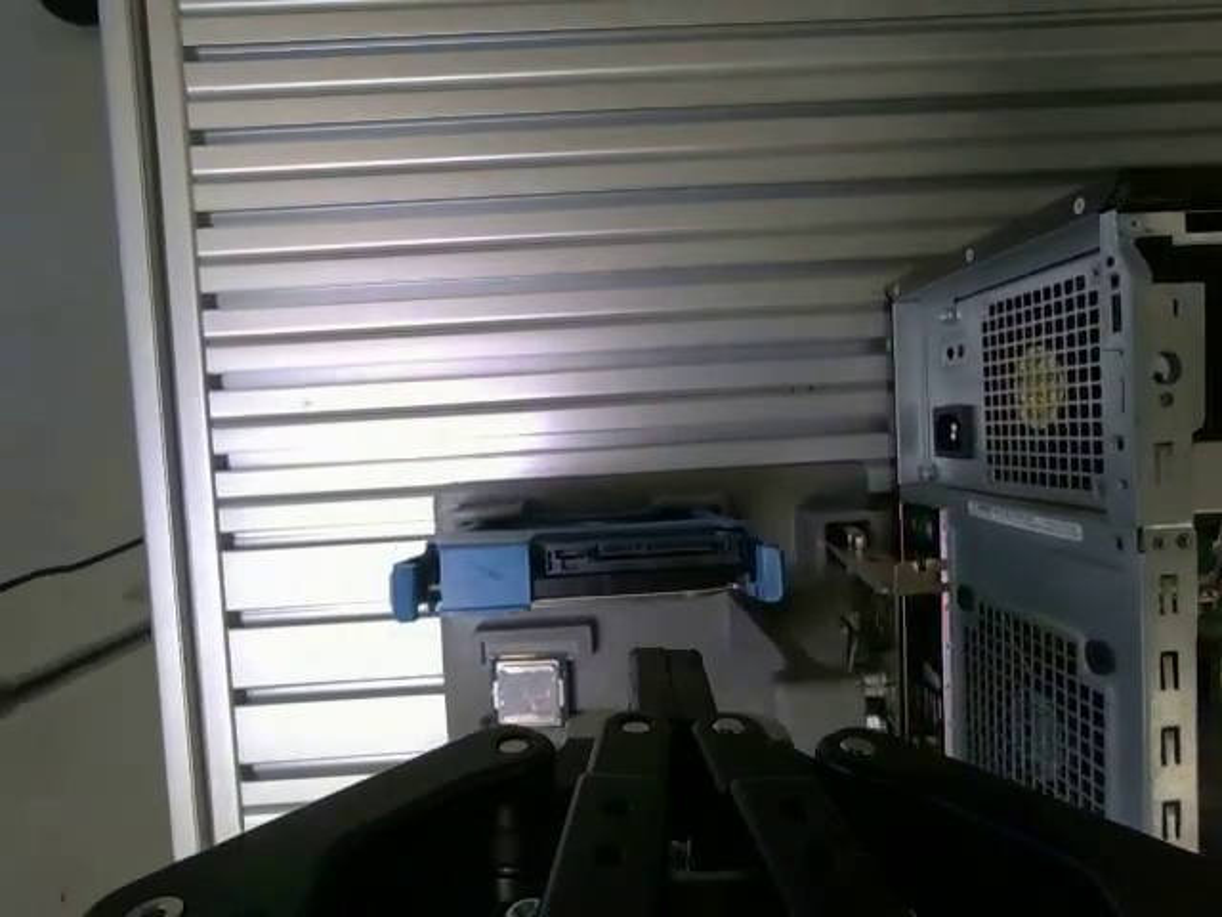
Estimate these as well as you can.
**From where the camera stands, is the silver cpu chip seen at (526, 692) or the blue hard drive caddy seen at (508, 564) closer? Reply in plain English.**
The blue hard drive caddy, by the look of it.

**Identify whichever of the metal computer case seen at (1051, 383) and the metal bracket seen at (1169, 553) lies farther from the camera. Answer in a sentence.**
I think the metal computer case.

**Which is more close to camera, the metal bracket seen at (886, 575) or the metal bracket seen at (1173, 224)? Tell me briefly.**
Should be the metal bracket seen at (1173, 224).

